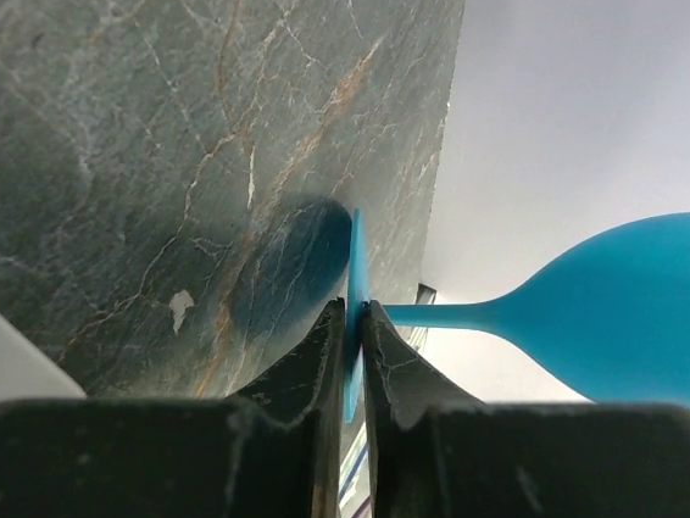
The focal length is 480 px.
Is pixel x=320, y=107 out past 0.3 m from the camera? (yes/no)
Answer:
no
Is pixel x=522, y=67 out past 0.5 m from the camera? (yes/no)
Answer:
no
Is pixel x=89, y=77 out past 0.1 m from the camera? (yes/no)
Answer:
no
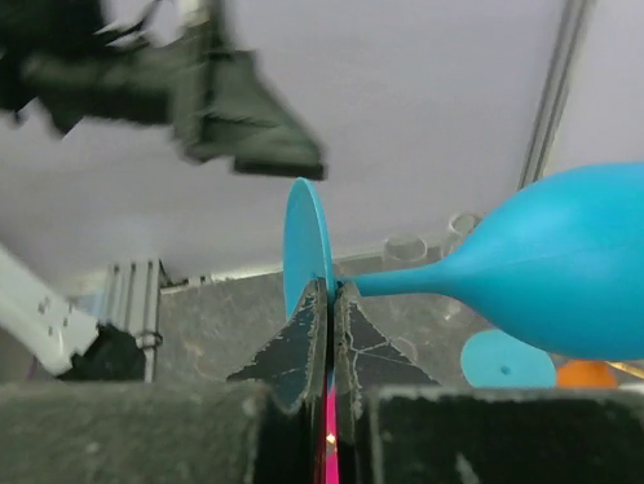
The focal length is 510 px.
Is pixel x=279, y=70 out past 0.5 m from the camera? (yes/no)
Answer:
yes
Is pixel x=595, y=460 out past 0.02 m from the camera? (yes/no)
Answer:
yes
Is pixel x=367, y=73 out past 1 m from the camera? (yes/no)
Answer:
no
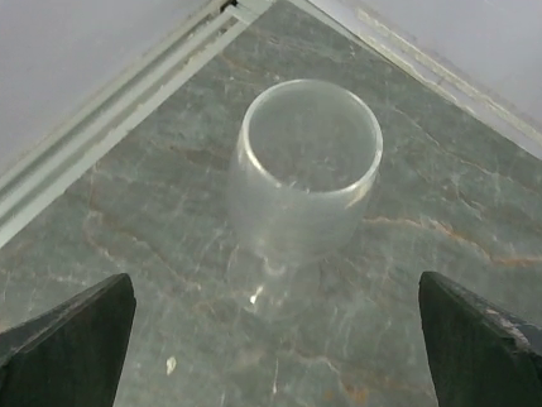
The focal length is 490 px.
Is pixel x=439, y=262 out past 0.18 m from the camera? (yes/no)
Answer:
yes
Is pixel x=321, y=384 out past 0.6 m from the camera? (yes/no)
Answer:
no
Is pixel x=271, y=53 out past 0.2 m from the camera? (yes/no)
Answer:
yes
